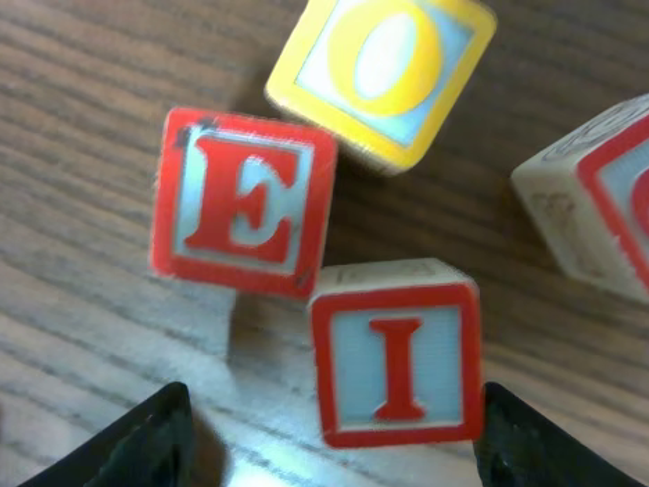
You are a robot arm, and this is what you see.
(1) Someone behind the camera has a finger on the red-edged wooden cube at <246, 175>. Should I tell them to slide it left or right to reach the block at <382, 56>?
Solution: right
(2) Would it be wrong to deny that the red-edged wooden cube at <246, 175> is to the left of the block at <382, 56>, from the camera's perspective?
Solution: yes
